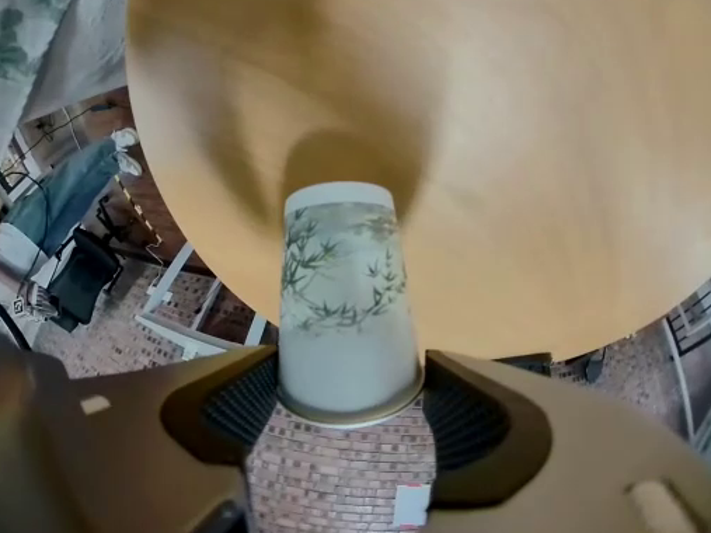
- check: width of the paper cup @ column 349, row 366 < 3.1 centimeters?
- No.
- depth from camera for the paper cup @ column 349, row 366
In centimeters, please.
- 6.9 centimeters.
